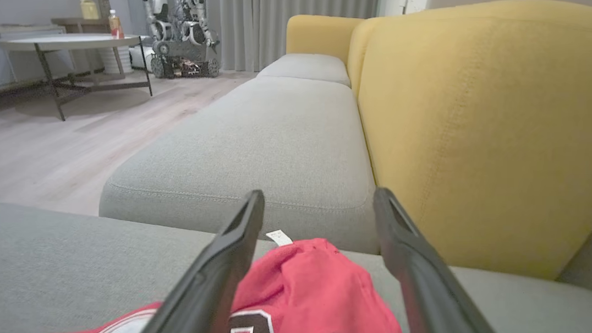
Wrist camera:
Is point (251, 238) nearer to the point the photo was taken from than point (273, 42)? Yes.
Can you see a wooden floor? Yes.
Can the camera see the jersey right now? Yes.
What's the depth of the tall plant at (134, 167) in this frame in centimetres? No tall plant in this image.
Find a side table and give the pixel. (67, 41)
If you stretched a string from point (77, 106) straight to the yellow sofa backrest at (502, 121), how long would it be in centimetres? 253
